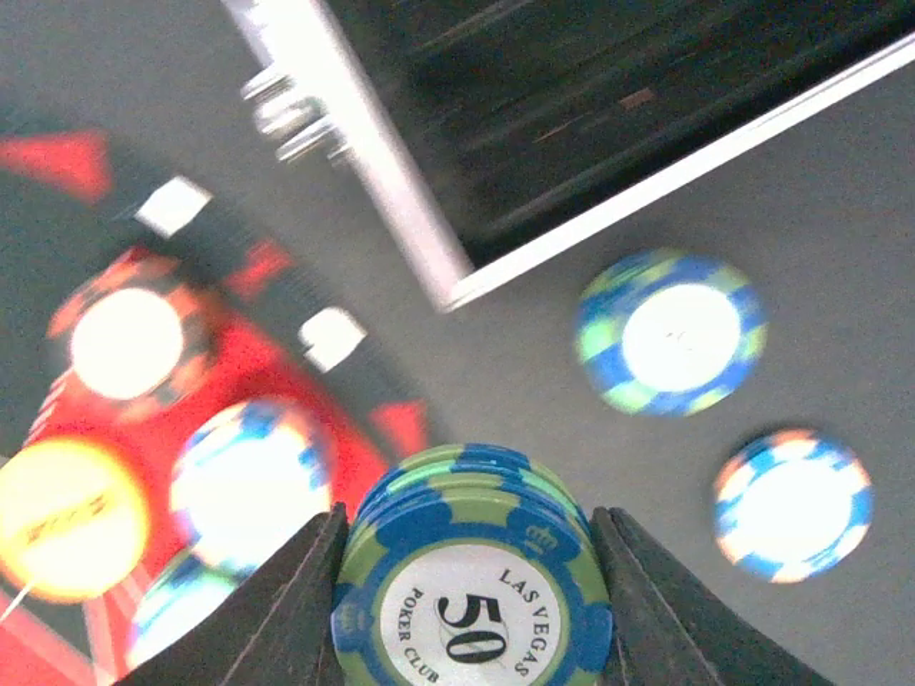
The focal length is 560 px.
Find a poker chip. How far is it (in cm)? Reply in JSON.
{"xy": [792, 493], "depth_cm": 15.3}
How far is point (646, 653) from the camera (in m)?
0.065
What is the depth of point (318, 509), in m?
0.148
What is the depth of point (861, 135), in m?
0.147
